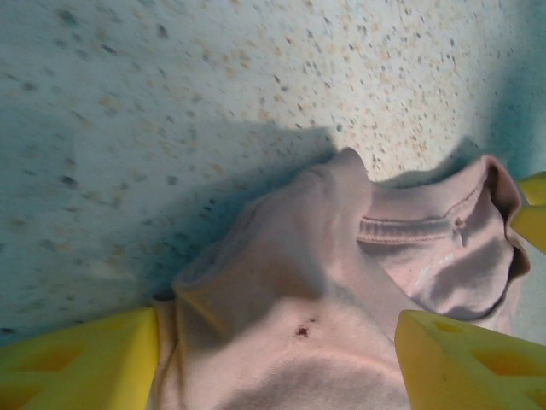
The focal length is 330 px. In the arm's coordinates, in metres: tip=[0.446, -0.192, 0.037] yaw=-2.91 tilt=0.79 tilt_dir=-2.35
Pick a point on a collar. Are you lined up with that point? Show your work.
Collar: at (408, 229)
Going straight down, the gripper lands at: (277, 326)
Gap right in the picture ≈ 0.078 m
Gap up in the picture ≈ 0.019 m
Picture right, in the arm's axes = (cos(yaw), sin(yaw)) = (cos(-2.91), sin(-2.91)) = (-0.973, -0.230)
Picture up, in the arm's axes = (-sin(yaw), cos(yaw)) = (0.230, -0.973)
Move = gap right * picture right + gap up * picture up = 0.078 * (-0.973, -0.230) + 0.019 * (0.230, -0.973) = (-0.072, -0.036) m
Target = tip + move = (0.446, -0.192) + (-0.072, -0.036) = (0.374, -0.228) m
Length of the move = sqrt((-0.072)^2 + (-0.036)^2) = 0.080 m
Lined up (within 0.02 m)? 0.080 >= 0.02, so no
